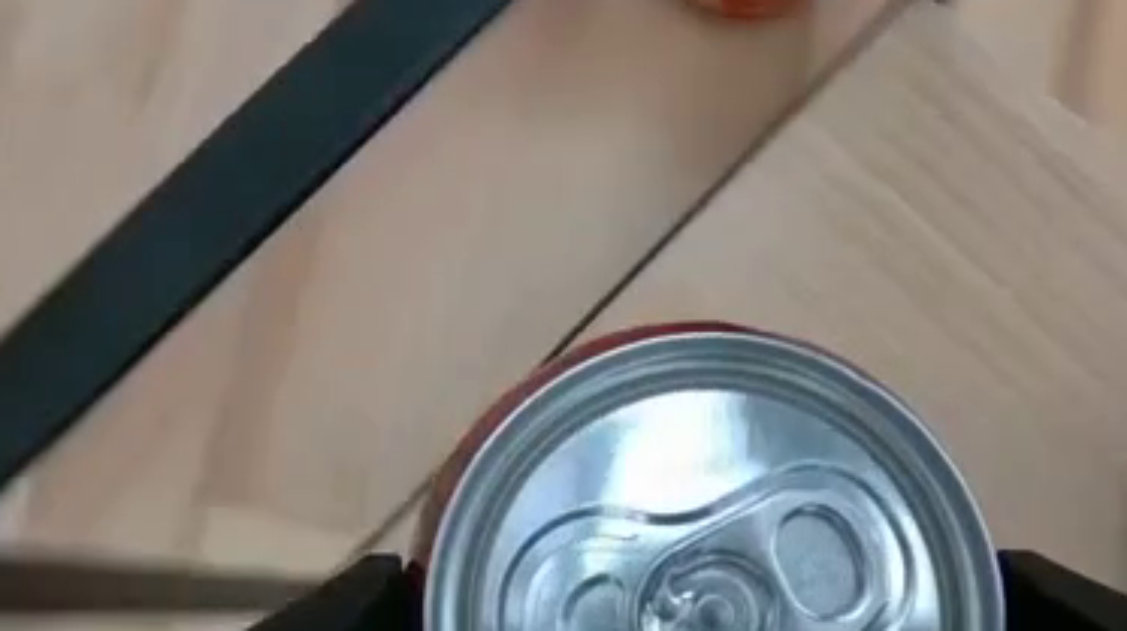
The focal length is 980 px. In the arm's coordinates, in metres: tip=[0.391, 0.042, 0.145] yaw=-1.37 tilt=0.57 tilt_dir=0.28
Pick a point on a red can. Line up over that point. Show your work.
Red can: pixel (708, 614)
Going straight down, the gripper lands at: (711, 586)
Gap right in the picture: about -0.002 m
Gap up in the picture: about -0.004 m
Picture right, in the arm's axes = (cos(yaw), sin(yaw)) = (cos(-1.37), sin(-1.37)) = (0.199, -0.980)
Picture up, in the arm's axes = (-sin(yaw), cos(yaw)) = (0.980, 0.199)
Move = gap right * picture right + gap up * picture up = -0.002 * (0.199, -0.980) + (-0.004) * (0.980, 0.199) = (-0.004, 0.001) m
New position = tip + move = (0.391, 0.042) + (-0.004, 0.001) = (0.387, 0.043) m
Distance to move = sqrt((-0.004)^2 + 0.001^2) = 0.004 m
Lined up before the move (within 0.02 m)? 0.004 < 0.02, so yes
